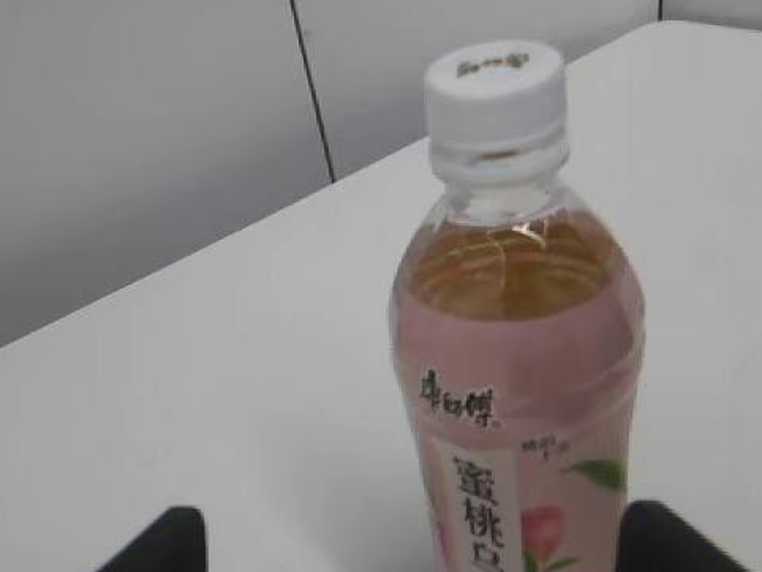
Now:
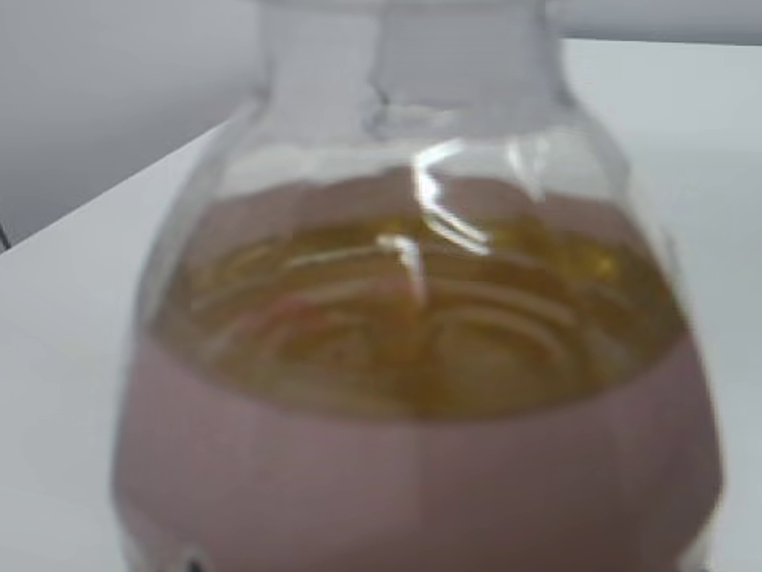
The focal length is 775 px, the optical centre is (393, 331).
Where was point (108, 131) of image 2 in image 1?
[418, 95]
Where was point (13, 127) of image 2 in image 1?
[353, 85]
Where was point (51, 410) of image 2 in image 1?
[367, 295]
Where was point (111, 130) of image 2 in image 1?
[421, 94]
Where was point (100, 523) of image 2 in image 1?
[397, 372]
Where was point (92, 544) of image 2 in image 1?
[392, 382]
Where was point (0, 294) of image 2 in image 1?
[334, 211]
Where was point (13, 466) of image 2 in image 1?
[342, 327]
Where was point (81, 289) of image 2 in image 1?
[391, 216]
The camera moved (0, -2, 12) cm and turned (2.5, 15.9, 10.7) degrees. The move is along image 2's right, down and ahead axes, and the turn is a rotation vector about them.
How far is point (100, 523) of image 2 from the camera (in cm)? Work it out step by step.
Match in image 1: (397, 372)
Lens distortion: small
Without the rotation = (397, 372) rotated by (-2.5, -15.9, -10.7) degrees = (189, 427)
Shift in y = 427 - 523 = -96 px
Pixels from centre = 427 - 331 = 96 px
Depth = (focal length · move down - pixels from centre · move ahead) / shift = (775 · (-2) - 96 · 12) / (-96) = (-1550 - 1152) / (-96) = -2702 / (-96) = 28.1 cm
